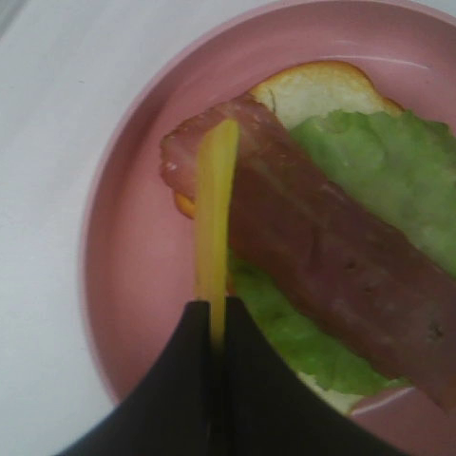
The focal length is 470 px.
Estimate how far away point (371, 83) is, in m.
0.198
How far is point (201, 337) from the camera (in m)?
0.097
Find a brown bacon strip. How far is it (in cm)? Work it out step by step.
Position in the image: (349, 275)
Edges: (287, 295), (364, 210)
Apparent size = sqrt((364 - 287)^2 + (295 - 210)^2) = 115 px
Physical size: about 4.4 cm
Distance = focal length * physical size / apparent size = 470 * 4.4 / 115 = 18.0 cm
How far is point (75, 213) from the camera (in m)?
0.213
